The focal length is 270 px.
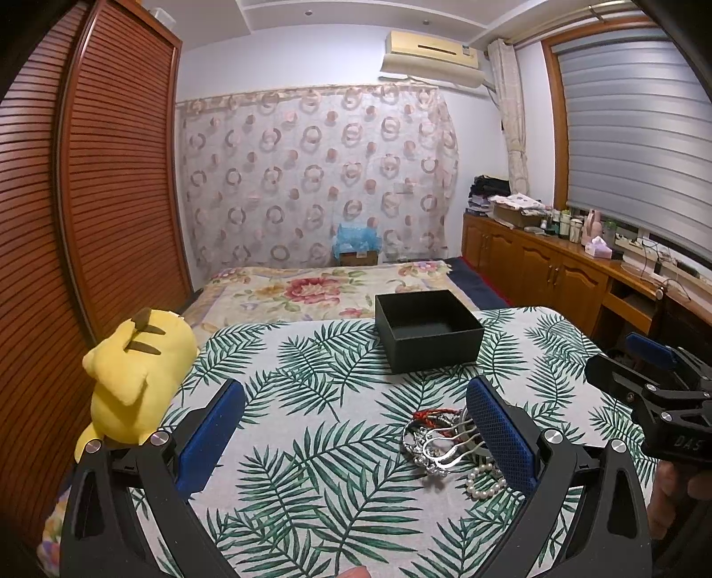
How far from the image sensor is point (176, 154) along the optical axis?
165.4cm

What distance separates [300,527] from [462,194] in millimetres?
2503

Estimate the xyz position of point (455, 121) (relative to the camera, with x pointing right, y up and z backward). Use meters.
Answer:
(0.859, 1.566, -1.865)

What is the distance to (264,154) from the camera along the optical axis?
181.7 cm

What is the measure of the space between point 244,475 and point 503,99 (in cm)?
265.9

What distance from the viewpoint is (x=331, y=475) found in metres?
0.219

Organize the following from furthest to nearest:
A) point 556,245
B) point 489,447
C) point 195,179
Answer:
point 195,179, point 556,245, point 489,447

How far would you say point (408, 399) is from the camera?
1.008 ft

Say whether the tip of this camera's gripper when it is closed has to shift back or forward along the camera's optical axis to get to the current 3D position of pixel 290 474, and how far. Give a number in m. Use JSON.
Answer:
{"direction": "forward", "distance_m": 0.088}

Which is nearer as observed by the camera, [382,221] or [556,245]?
[556,245]

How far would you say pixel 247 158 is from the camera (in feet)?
5.916

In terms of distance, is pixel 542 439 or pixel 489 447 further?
pixel 489 447

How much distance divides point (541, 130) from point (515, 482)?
2.437 m

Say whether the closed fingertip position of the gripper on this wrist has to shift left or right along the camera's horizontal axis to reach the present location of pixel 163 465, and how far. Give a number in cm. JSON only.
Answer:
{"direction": "left", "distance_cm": 5.1}

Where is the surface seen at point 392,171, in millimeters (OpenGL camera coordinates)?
(295, 1058, -2021)

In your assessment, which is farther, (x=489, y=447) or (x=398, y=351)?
(x=398, y=351)

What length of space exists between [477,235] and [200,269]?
7.847 ft

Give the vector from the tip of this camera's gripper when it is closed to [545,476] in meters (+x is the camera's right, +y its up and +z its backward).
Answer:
(0.050, -0.010, 0.083)

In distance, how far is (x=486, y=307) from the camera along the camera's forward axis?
1.102 m

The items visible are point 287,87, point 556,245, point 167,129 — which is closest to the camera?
point 167,129

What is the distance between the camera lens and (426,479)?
0.210 m

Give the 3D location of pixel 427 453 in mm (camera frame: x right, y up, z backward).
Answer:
(67, -141, -221)

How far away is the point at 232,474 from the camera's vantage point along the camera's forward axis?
0.690ft

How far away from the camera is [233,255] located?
2.112m

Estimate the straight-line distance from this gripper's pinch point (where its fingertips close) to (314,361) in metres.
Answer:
0.258

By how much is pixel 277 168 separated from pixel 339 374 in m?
2.001

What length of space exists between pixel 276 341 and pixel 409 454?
0.889 feet
